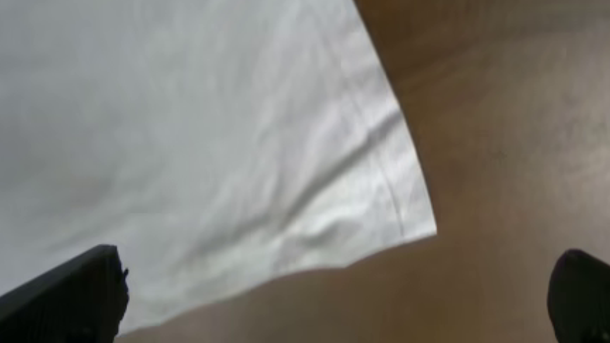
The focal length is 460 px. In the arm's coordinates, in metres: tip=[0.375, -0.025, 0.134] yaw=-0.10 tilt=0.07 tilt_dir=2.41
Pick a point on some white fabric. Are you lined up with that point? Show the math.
White fabric: pixel (145, 107)
Where the gripper would land: (354, 66)
Gap right in the image ≈ -0.112 m
Gap up in the image ≈ -0.026 m
Image right, in the arm's axes = (cos(yaw), sin(yaw)) = (cos(-0.10), sin(-0.10)) = (0.995, -0.100)
Image up, in the arm's axes = (-sin(yaw), cos(yaw)) = (0.100, 0.995)
Move = gap right × image right + gap up × image up = -0.112 × (0.995, -0.100) + (-0.026) × (0.100, 0.995) = (-0.114, -0.015) m
Target = tip + move = (0.375, -0.025) + (-0.114, -0.015) = (0.261, -0.040) m
Length of the move = √((-0.114)² + (-0.015)²) = 0.115 m
Lined up (within 0.02 m)? 0.115 ≥ 0.02, so no
